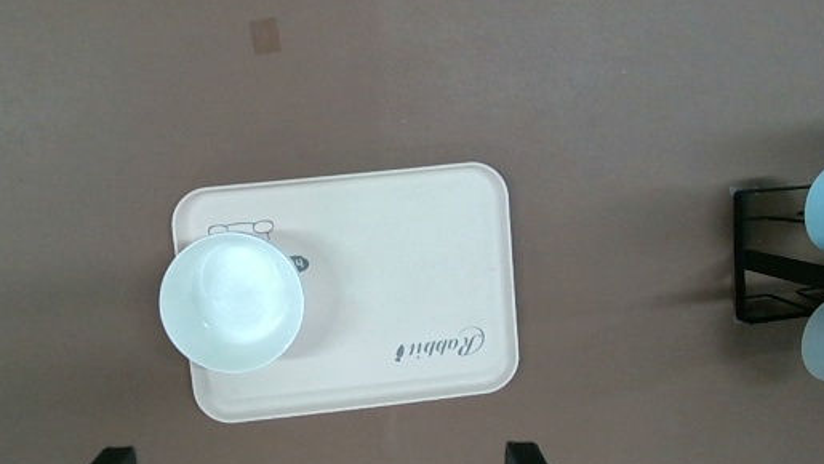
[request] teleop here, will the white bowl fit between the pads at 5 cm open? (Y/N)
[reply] N
